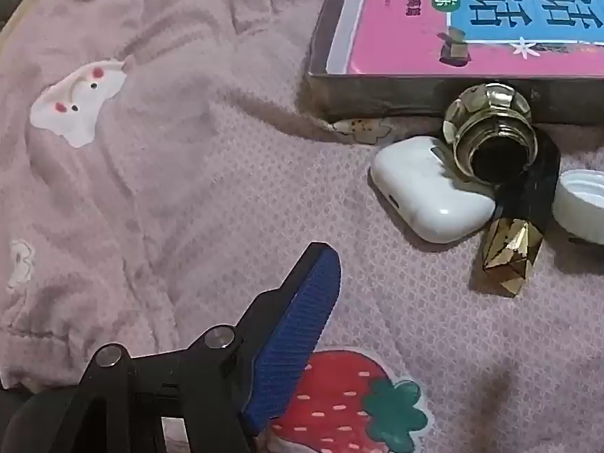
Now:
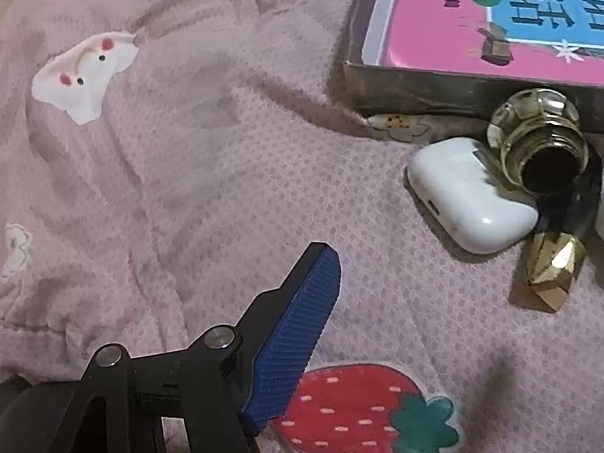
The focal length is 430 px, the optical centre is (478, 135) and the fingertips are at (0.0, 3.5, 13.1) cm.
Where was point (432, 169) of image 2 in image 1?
[392, 166]
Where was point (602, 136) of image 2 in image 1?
[560, 126]
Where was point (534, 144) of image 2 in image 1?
[481, 135]
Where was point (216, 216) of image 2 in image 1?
[199, 221]
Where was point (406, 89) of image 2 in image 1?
[368, 94]
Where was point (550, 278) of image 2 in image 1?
[504, 262]
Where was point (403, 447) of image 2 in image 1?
[376, 431]
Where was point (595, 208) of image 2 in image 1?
[551, 195]
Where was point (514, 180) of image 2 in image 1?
[466, 170]
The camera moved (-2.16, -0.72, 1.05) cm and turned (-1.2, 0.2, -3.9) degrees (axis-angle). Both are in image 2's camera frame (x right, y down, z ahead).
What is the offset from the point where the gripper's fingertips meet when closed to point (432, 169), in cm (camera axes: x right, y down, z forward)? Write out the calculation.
Match in image 1: (392, 166)
Lens distortion: small
With the camera's turn undone = (392, 166) rotated by (1.2, -0.2, 3.9) degrees = (389, 151)
Shift in x = 389 - 432 = -43 px
Pixels from centre = 389 - 478 = -89 px
Depth = (focal length * move right - pixels from centre * move ahead) / shift = (430 * (-2.16) - (-89) * 1.05) / (-43) = (-928.8 - (-93.45)) / (-43) = -835.35 / (-43) = 19.4 cm
Right of the camera = (x - centre x) * depth / focal length = (432 - 478) * 19.4 / 430 = -2.1 cm
Down from the camera = (y - centre y) * depth / focal length = (169 - 135) * 19.4 / 430 = 1.5 cm
From the fingertips = (right, down, depth) - fingertips = (-2.1, 1.5, 19.4) - (0.0, 3.5, 13.1) = (-2.1, -2.0, 6.3) cm
If I closed now, would that point be between the fingertips? no
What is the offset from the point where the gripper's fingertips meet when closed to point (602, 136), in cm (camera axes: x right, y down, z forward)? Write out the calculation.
Match in image 1: (560, 126)
Lens distortion: too large to triangulate
Estimated depth: about 22.4 cm
Right of the camera: about 6.7 cm
Down from the camera: about 0.1 cm
From the fingertips = (right, down, depth) - fingertips = (6.7, 0.1, 22.4) - (0.0, 3.5, 13.1) = (6.7, -3.4, 9.3) cm
If I closed now, would that point be between the fingertips? no
